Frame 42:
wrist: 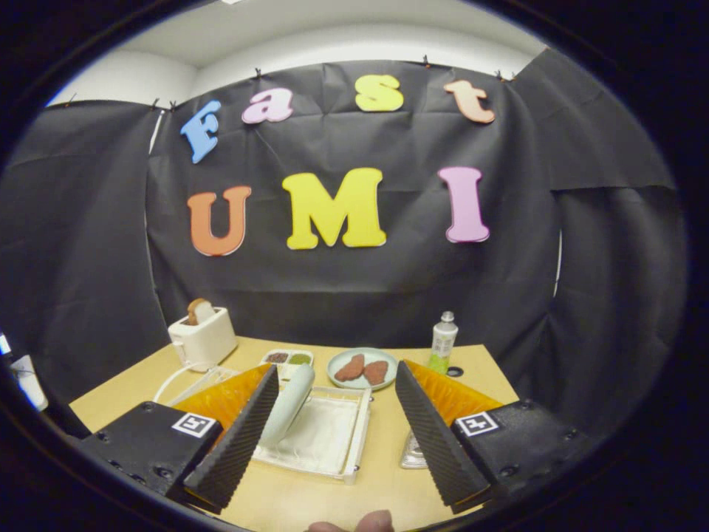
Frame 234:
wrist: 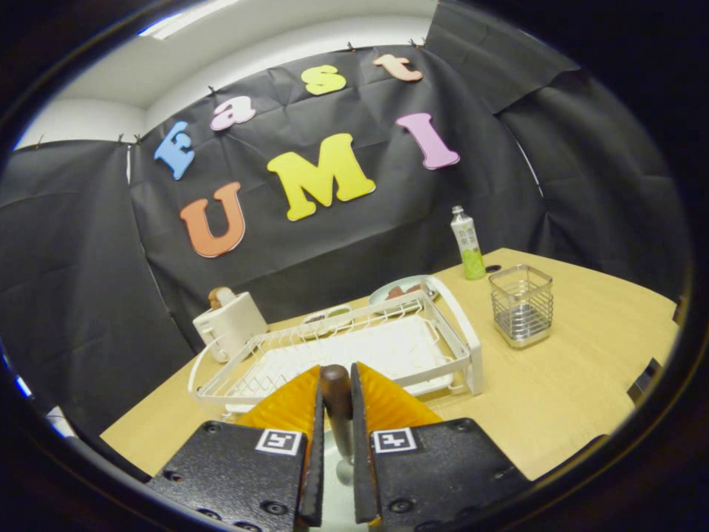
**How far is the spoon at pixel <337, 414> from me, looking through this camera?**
10.1 cm

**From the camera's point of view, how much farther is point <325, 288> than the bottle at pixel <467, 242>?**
32.0 cm

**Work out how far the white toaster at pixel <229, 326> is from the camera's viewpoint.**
51.0 cm

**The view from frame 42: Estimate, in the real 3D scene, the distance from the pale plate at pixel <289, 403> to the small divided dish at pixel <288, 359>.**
38.6 cm

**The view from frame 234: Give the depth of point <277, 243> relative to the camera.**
84.5 cm

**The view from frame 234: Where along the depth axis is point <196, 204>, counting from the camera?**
80.4 cm

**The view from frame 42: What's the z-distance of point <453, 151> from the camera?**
72.4 cm

